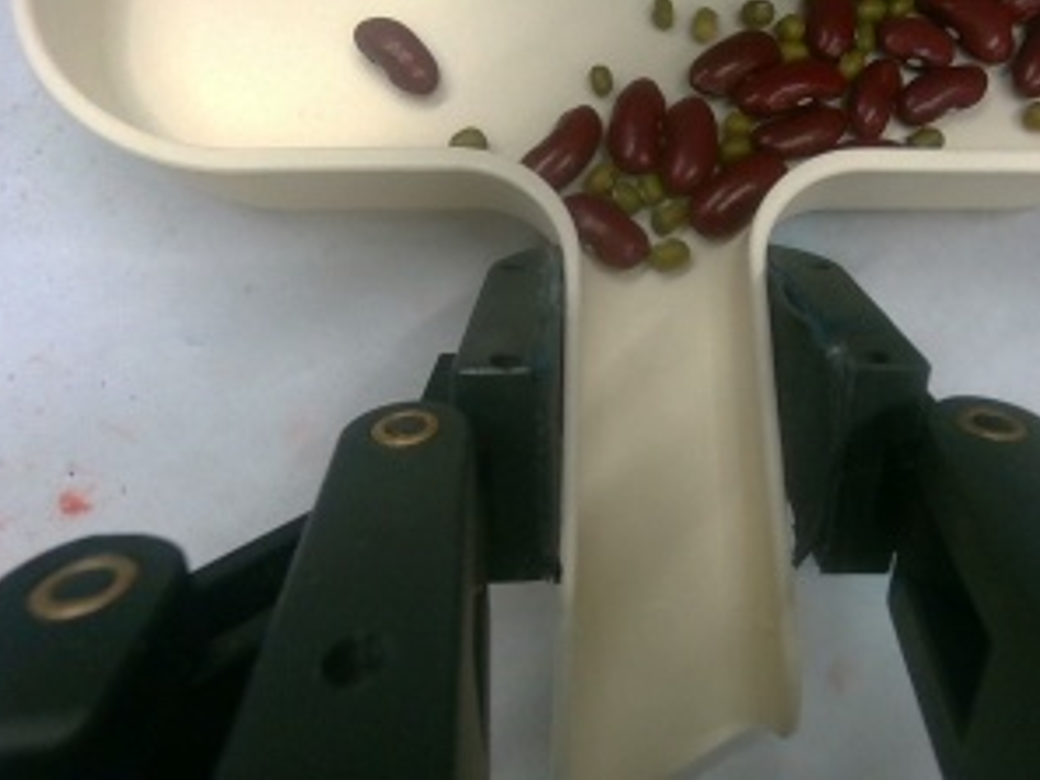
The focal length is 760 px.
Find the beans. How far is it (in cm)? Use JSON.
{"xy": [789, 89], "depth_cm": 10.6}
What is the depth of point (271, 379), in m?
0.114
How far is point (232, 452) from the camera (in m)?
0.112
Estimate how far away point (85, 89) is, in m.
0.093
